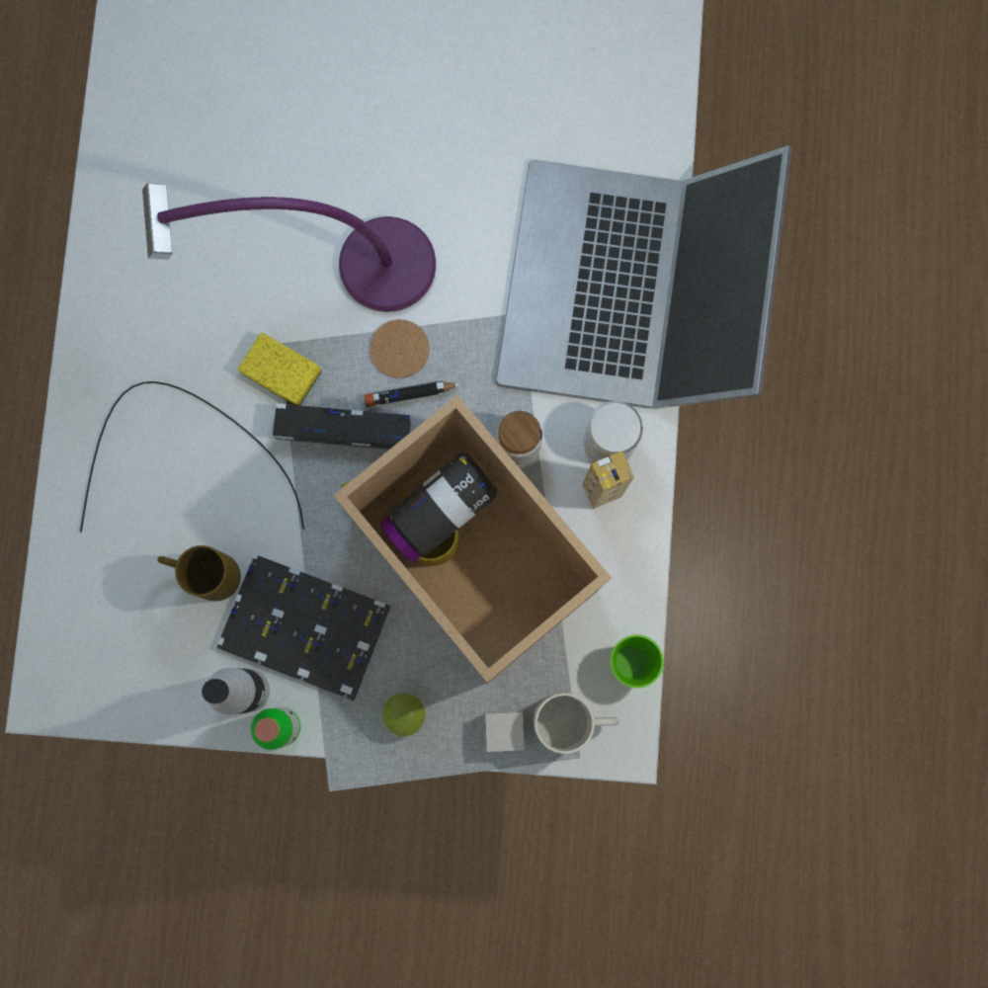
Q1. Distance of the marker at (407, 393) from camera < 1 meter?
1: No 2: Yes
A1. 1

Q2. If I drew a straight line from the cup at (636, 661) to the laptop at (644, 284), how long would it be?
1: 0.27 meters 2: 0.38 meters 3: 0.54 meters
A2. 3

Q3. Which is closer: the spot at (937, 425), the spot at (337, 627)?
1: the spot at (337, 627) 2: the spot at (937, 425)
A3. 1

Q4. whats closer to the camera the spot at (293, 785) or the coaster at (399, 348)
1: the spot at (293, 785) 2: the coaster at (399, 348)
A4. 2

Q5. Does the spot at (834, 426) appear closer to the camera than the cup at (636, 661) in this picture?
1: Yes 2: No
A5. 2

